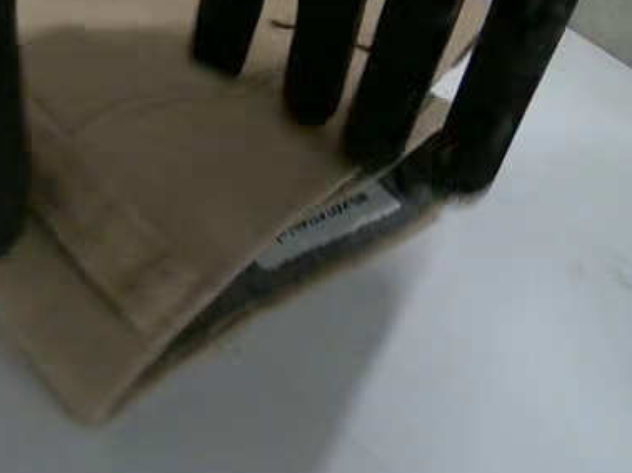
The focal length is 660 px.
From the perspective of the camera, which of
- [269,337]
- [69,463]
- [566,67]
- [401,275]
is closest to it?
[69,463]

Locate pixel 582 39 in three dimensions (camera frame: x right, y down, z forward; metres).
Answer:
(0.228, -0.171, 0.590)

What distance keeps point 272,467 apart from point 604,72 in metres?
0.483

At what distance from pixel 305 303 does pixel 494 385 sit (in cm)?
5.9

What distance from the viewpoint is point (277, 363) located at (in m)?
0.155

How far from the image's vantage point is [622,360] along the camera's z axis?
9.07 inches

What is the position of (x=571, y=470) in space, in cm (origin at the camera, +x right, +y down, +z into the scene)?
(6.6, 6.1, 18.1)

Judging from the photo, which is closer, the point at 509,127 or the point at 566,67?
the point at 509,127

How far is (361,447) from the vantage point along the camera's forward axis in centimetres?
15.0

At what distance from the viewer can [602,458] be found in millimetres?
191

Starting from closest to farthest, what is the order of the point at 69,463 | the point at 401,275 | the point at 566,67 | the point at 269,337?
the point at 69,463 < the point at 269,337 < the point at 401,275 < the point at 566,67

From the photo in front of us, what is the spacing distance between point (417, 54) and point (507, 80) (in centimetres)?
1.8

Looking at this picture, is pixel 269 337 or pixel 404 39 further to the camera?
pixel 269 337

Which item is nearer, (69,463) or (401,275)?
(69,463)

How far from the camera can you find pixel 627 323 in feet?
0.818

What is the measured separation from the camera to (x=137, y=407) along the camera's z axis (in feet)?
0.421

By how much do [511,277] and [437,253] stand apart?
0.031 m

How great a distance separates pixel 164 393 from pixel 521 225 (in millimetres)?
173

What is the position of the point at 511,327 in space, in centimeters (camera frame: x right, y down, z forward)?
(6.0, 2.8, 21.2)

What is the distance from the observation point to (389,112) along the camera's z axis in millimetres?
138

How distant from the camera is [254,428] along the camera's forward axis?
0.139 meters

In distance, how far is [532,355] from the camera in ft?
0.681

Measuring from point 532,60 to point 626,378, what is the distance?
0.458 ft
